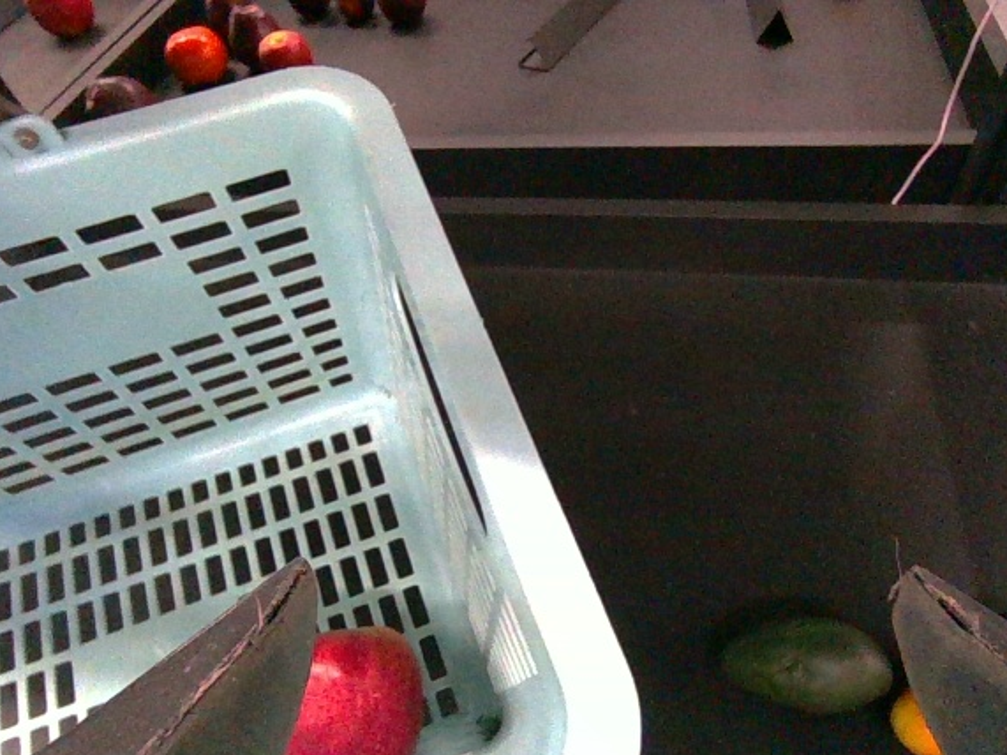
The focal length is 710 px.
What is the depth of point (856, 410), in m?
0.601
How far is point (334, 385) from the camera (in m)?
0.405
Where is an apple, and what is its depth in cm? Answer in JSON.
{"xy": [355, 715], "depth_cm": 27.7}
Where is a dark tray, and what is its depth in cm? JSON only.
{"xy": [776, 443], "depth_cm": 58.7}
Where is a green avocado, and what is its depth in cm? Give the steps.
Position in the image: (810, 662)
Endpoints: (729, 642), (891, 682)
Span in the image = √((891 - 729)² + (682 - 642)²) = 167 px
Real span ≈ 9.9 cm
Depth = focal length · real span / span in the image = 710 · 9.9 / 167 = 42.1 cm
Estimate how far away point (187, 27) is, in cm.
109.3
